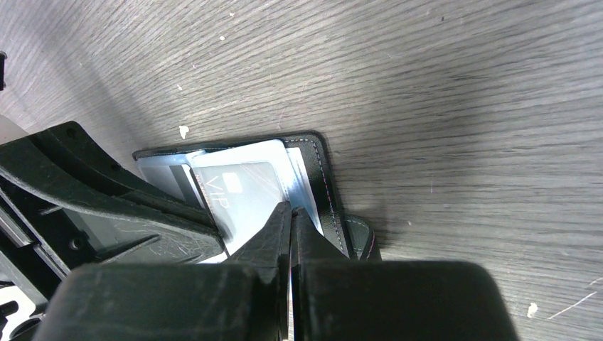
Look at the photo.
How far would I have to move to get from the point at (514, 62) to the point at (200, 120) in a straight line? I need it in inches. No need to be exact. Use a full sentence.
The segment joining the point at (514, 62) and the point at (200, 120) has a length of 5 in.

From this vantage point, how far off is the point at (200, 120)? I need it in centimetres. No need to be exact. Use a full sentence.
Looking through the camera, the point at (200, 120) is about 17 cm away.

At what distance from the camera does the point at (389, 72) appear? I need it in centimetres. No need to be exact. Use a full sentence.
The range from the camera to the point at (389, 72) is 10 cm.

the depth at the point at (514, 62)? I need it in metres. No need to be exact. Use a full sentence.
The camera is separated from the point at (514, 62) by 0.08 m.

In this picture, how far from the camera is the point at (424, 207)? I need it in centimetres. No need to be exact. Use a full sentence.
Measured from the camera, the point at (424, 207) is 12 cm away.

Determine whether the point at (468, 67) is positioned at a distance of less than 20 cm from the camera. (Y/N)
Y

